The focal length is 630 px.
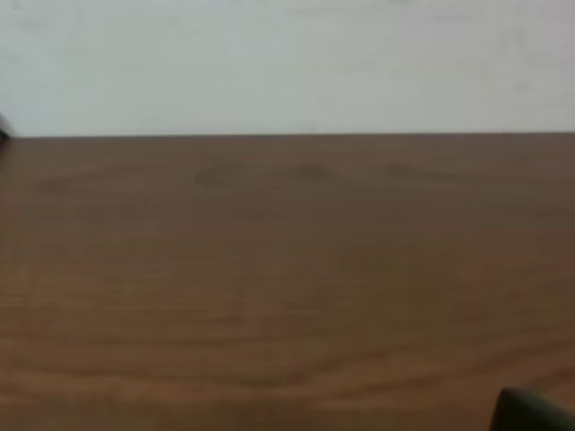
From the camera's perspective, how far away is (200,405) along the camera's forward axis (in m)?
0.311

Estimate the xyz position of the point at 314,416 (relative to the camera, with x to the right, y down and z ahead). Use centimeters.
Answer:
(1.2, 9.9, 31.4)

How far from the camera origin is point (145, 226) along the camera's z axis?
45.6 cm

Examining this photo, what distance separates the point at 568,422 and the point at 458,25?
0.544 m

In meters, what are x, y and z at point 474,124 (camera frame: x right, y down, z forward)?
(0.171, -0.086, 0.638)

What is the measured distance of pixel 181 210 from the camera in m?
0.479

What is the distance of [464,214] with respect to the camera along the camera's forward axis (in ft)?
1.646

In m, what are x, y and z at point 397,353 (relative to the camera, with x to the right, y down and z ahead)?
(0.058, 0.076, 0.359)

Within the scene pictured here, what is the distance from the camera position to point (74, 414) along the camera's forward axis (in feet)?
0.974

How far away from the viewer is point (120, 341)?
1.137ft

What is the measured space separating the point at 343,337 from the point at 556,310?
0.131 metres

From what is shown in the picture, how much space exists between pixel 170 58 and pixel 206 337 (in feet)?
1.003

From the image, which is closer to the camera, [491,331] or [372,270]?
[491,331]

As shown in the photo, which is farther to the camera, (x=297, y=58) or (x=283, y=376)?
(x=297, y=58)

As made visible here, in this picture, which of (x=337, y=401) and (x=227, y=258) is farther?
(x=227, y=258)

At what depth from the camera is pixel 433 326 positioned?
38.2 centimetres

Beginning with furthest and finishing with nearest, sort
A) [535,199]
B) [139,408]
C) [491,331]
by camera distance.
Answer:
1. [535,199]
2. [491,331]
3. [139,408]

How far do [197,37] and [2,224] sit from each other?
24.2 cm

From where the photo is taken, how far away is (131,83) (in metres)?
0.571

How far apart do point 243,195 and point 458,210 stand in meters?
0.162

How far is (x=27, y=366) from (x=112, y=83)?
0.324m

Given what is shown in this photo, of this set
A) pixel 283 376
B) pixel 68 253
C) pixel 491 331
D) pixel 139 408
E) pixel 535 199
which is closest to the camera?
pixel 139 408

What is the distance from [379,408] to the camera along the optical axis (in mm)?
322
